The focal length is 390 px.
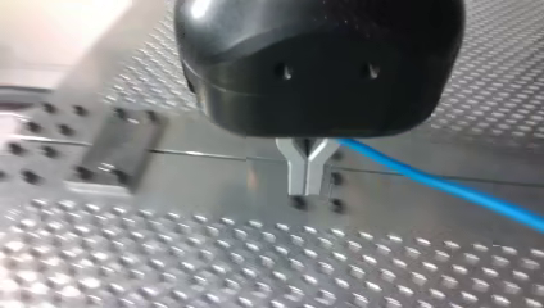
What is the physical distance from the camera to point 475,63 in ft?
1.560

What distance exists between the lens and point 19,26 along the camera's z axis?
156.2 cm

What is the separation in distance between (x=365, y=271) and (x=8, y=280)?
0.227 metres

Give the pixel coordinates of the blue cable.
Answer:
(443,186)

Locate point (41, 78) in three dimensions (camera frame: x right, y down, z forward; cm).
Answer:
(-97.9, -36.4, 163.1)

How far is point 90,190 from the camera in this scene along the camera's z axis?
301 mm

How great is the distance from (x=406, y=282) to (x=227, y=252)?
0.390 feet

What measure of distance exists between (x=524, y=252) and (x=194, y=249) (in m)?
0.230

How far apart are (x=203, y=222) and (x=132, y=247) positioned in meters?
0.050

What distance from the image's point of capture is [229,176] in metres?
0.318

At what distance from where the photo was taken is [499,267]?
0.869ft

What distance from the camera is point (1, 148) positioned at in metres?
0.332

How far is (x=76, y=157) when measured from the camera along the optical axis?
328mm

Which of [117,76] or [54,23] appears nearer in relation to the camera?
[117,76]

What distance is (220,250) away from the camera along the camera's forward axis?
0.266 m

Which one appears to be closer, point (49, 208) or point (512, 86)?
point (49, 208)

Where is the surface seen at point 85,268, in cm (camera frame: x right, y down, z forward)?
(-12.3, 6.6, 25.2)

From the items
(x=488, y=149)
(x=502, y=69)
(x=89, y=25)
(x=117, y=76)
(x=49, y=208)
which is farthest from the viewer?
(x=89, y=25)
